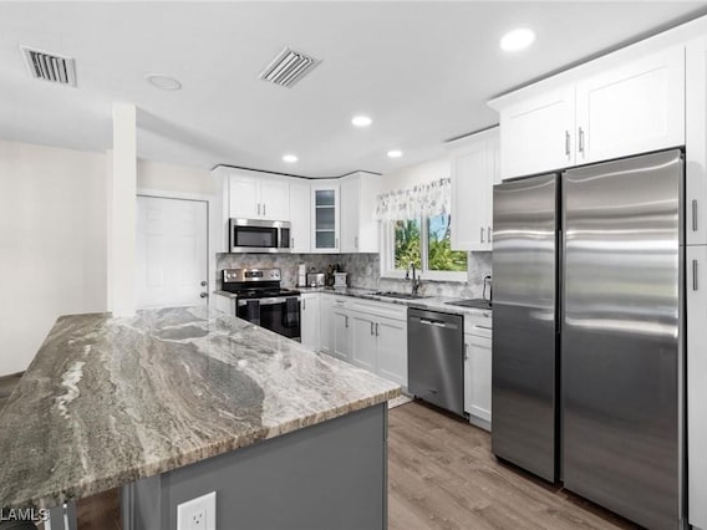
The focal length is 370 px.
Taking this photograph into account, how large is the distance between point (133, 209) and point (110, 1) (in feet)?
4.88

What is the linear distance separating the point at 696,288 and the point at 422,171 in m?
2.98

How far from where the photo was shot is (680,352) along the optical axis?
165 centimetres

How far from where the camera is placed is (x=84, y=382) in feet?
4.14

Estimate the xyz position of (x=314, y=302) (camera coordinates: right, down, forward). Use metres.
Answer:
(-0.50, 0.49, 4.75)

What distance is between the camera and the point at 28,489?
68 centimetres

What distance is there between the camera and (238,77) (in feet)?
7.46

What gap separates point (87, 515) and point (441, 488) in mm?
1984

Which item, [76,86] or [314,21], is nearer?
[314,21]

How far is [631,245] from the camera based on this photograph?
1753 mm

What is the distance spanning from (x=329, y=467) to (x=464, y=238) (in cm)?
265

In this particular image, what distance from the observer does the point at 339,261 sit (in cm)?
563

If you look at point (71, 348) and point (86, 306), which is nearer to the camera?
point (71, 348)

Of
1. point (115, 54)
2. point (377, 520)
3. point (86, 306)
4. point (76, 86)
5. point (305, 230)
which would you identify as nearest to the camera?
point (377, 520)

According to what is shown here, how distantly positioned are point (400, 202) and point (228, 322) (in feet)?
9.12

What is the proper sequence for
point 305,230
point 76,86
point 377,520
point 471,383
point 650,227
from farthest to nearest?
point 305,230 → point 471,383 → point 76,86 → point 650,227 → point 377,520

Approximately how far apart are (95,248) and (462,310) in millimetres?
3805

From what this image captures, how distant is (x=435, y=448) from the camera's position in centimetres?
264

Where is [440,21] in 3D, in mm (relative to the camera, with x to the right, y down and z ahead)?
(409, -1146, 1714)

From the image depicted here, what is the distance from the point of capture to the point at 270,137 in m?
3.37

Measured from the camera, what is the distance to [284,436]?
3.25 feet

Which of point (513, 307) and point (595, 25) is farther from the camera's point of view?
point (513, 307)

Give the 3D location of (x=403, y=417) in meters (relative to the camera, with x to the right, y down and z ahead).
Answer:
(0.44, 1.33, 3.18)
